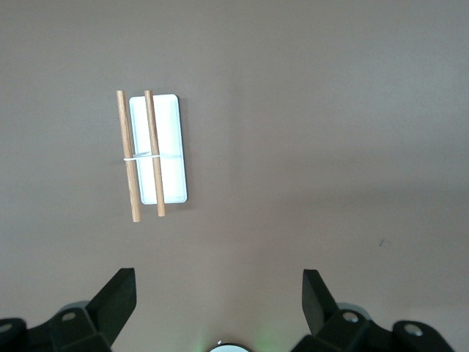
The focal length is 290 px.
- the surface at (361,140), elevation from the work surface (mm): 0
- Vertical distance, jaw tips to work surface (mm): 488
